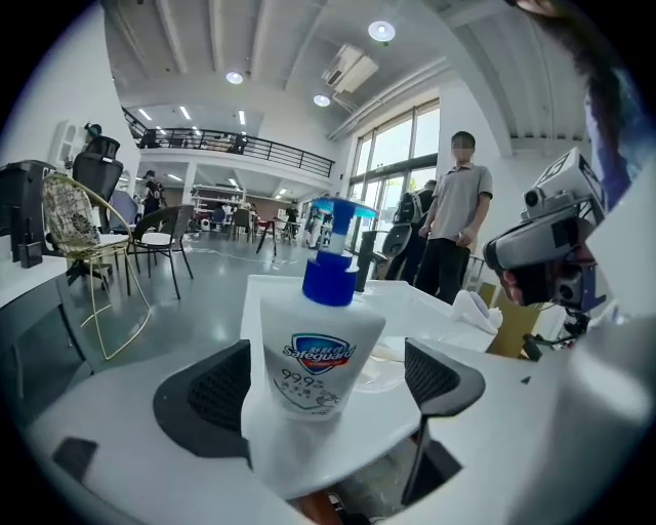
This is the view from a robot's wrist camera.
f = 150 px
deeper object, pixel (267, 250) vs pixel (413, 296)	pixel (267, 250)
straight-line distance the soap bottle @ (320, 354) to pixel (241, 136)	7.07 meters
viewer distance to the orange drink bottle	not in the image
